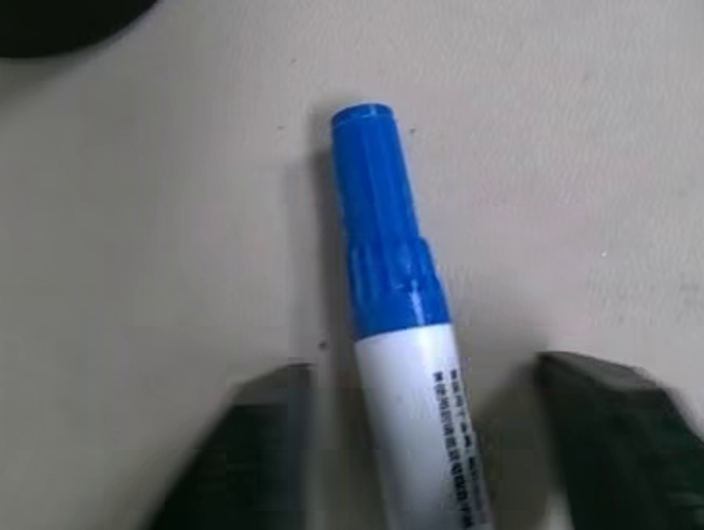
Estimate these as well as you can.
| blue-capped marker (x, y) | (x=411, y=413) |
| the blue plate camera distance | Not in frame |
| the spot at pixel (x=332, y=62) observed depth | 124 millimetres |
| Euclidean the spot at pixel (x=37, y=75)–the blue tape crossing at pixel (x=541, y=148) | No blue tape crossing visible |
